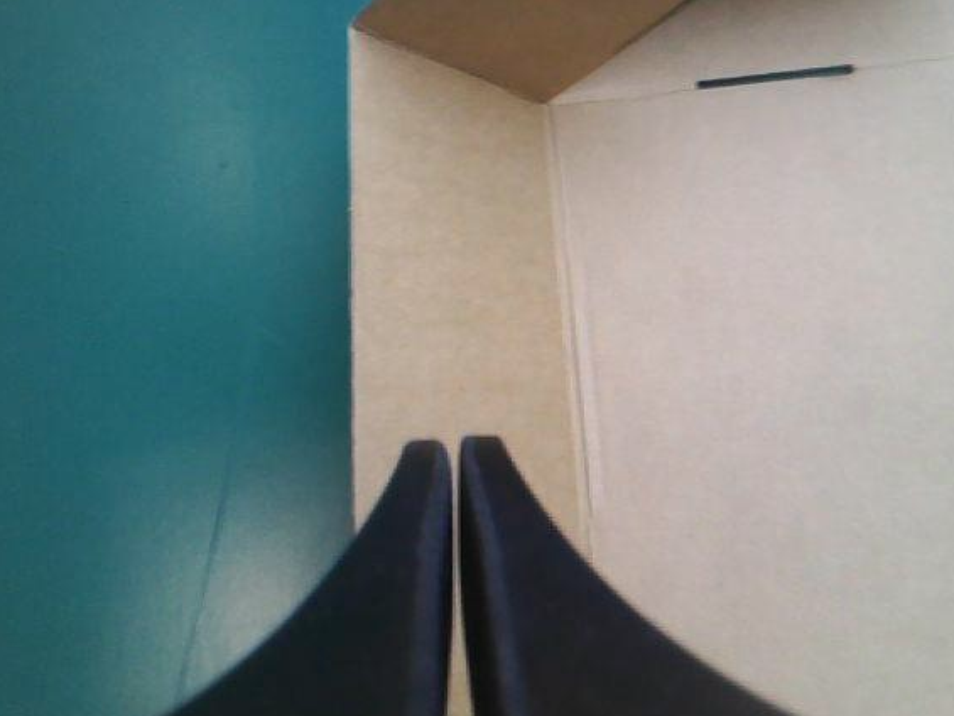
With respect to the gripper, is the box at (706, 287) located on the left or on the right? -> right
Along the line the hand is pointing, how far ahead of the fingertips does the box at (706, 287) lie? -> 19.4 cm
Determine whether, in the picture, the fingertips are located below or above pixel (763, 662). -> above
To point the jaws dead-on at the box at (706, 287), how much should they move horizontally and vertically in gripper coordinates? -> right 9.9 cm, then down 4.3 cm
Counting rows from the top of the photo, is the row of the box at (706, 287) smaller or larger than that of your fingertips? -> smaller
